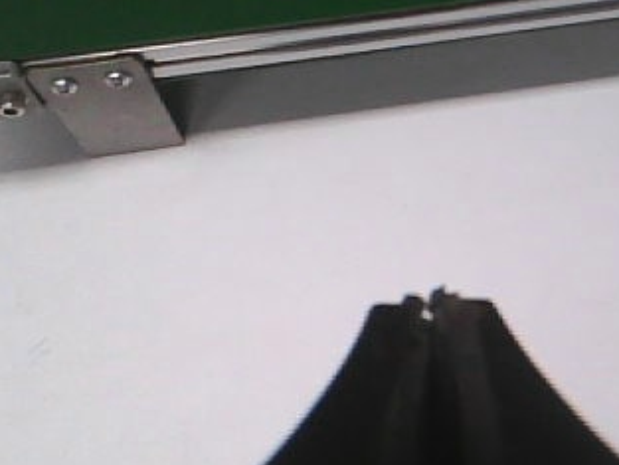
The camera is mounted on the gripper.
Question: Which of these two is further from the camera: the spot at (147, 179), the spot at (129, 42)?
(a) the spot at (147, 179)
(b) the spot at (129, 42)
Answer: a

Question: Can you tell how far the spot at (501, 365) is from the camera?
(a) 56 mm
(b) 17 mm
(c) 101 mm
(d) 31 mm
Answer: c

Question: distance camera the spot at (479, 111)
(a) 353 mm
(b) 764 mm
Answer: a

